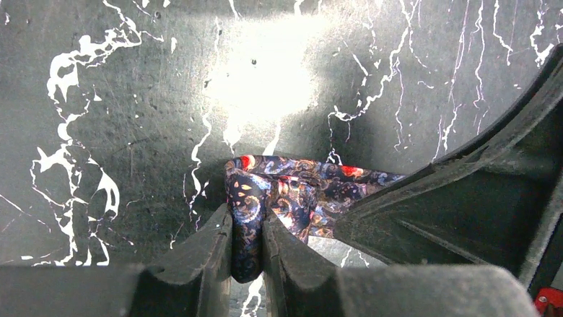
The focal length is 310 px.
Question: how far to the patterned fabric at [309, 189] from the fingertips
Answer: 0.054 metres

